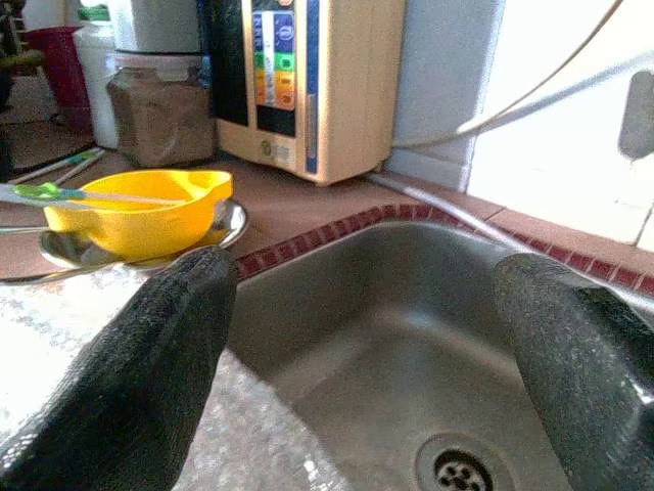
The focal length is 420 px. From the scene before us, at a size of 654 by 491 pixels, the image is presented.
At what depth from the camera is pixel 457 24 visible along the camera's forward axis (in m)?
0.475

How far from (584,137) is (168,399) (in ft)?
1.568

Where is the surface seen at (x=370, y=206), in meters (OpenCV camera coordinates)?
(0.053, -0.037, 0.476)

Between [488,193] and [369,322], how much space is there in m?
0.218

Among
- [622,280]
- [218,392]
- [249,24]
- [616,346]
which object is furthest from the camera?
[249,24]

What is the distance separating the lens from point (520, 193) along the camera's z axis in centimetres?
47.8

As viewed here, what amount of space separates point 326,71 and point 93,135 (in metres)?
0.430

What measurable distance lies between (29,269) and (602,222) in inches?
21.61

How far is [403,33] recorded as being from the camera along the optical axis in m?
0.507

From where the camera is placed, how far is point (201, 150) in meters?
0.568

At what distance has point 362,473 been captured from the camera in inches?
14.06

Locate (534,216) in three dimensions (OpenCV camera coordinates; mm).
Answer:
(246, -25, 473)

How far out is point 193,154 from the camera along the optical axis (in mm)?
563

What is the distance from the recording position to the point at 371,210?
0.468 metres

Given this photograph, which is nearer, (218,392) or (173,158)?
(218,392)

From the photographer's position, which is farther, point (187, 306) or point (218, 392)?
point (218, 392)

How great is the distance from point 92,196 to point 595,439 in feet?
1.170

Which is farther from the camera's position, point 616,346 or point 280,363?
point 280,363

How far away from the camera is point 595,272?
0.370 m

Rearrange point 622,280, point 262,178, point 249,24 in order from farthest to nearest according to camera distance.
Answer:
point 262,178
point 249,24
point 622,280

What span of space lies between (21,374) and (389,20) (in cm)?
47.0

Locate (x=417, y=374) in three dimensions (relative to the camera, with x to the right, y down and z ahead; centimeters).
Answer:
(10.1, 15.0, 44.3)

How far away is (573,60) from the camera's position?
15.88 inches
